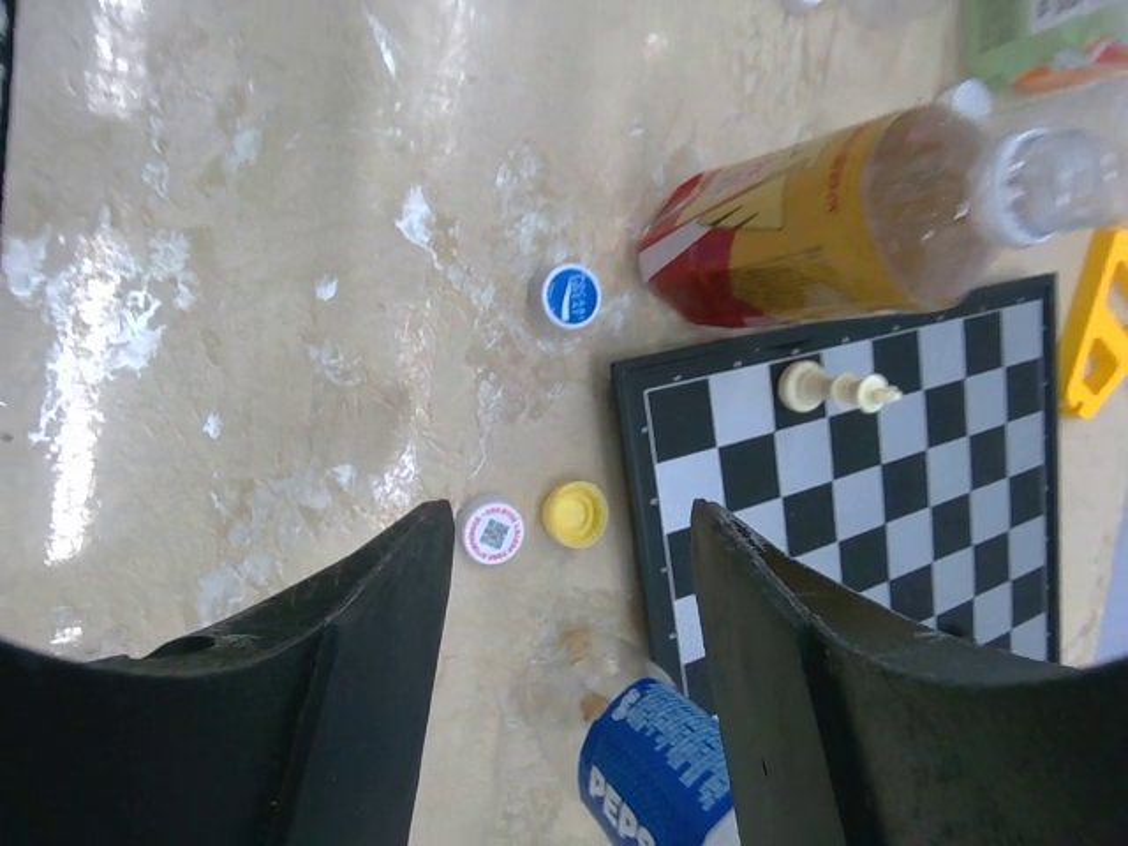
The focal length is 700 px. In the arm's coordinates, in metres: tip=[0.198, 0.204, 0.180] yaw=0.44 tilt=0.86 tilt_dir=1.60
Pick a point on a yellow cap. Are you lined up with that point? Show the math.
Yellow cap: pixel (573, 515)
Where the gripper would land if it went straight down: (413, 436)
Offset right in the picture ≈ 0.074 m
Offset up in the picture ≈ -0.042 m
Picture right, in the arm's axes = (cos(yaw), sin(yaw)) = (cos(0.44), sin(0.44)) = (0.905, 0.426)
Picture up, in the arm's axes = (-sin(yaw), cos(yaw)) = (-0.426, 0.905)
Move = offset right × picture right + offset up × picture up = 0.074 × (0.905, 0.426) + (-0.042) × (-0.426, 0.905) = (0.085, -0.006) m
New position = tip + move = (0.198, 0.204) + (0.085, -0.006) = (0.283, 0.198) m
Distance to move = √(0.085² + (-0.006)²) = 0.085 m
Lined up (within 0.02 m)? 0.085 ≥ 0.02, so no
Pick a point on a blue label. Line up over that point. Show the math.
Blue label: pixel (573, 291)
Where the gripper would land if it went straight down: (413, 436)
Offset right in the picture ≈ 0.070 m
Offset up in the picture ≈ 0.063 m
Picture right, in the arm's axes = (cos(yaw), sin(yaw)) = (cos(0.44), sin(0.44)) = (0.905, 0.426)
Picture up, in the arm's axes = (-sin(yaw), cos(yaw)) = (-0.426, 0.905)
Move = offset right × picture right + offset up × picture up = 0.070 × (0.905, 0.426) + 0.063 × (-0.426, 0.905) = (0.037, 0.087) m
New position = tip + move = (0.198, 0.204) + (0.037, 0.087) = (0.235, 0.291) m
Distance to move = √(0.037² + 0.087²) = 0.095 m
Lined up before moving (within 0.02 m)? 0.095 ≥ 0.02, so no
